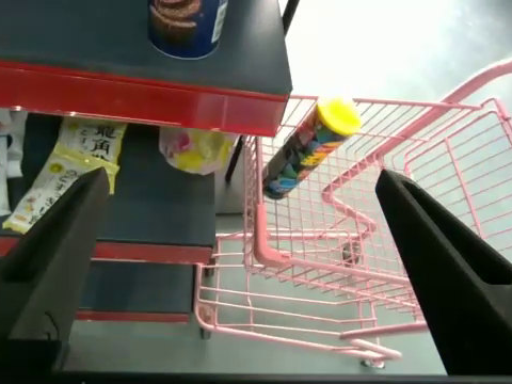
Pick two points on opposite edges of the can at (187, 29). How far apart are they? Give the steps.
True size ≈ 5.8 cm
Edges: (148, 29), (221, 29)
Size in pixels = 221 − 148 = 73 px
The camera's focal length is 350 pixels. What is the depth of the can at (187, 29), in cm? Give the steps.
Depth = focal length × true size / size in pixels = 350 × 5.8 / 73 = 27.8 cm
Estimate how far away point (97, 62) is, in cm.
27.3
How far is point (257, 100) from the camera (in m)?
0.294
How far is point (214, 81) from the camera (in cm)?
28.6
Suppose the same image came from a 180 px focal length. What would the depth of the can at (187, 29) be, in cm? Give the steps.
Depth = focal length × true size / size in pixels = 180 × 5.8 / 73 = 14.3 cm
